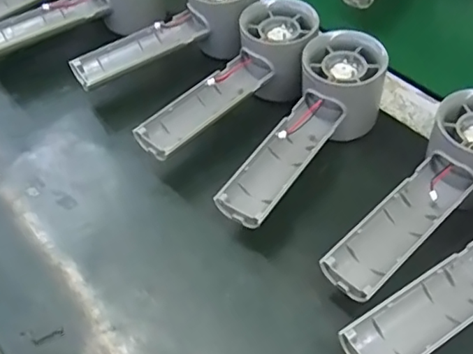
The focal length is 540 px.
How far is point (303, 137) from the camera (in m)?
0.334
